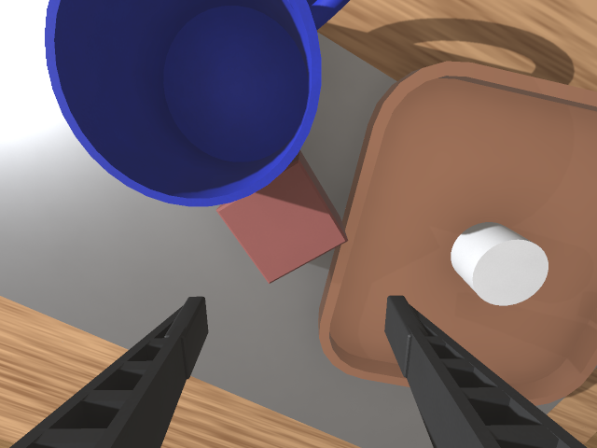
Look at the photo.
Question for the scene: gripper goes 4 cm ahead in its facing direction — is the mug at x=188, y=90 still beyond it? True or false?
True
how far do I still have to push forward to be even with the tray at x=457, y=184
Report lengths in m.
Approx. 0.083 m
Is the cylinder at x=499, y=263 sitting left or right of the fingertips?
Right
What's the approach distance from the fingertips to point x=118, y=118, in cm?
Approx. 2.8 cm
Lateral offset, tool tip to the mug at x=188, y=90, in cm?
Left: 6.0 cm
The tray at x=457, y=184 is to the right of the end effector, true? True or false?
True
